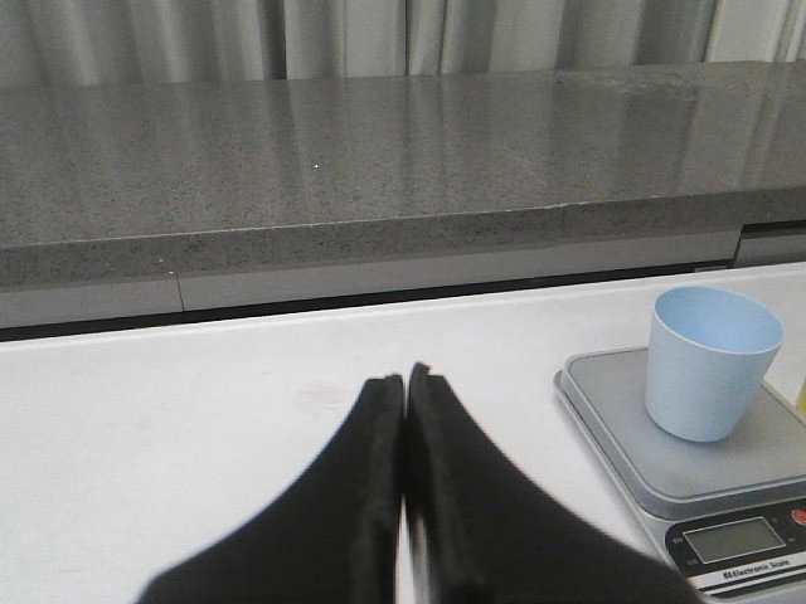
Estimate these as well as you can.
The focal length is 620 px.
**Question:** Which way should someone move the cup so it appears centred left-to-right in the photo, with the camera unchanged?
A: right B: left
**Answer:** B

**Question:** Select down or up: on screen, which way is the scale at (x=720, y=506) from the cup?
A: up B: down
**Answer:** B

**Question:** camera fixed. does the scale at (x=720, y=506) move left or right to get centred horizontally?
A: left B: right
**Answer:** A

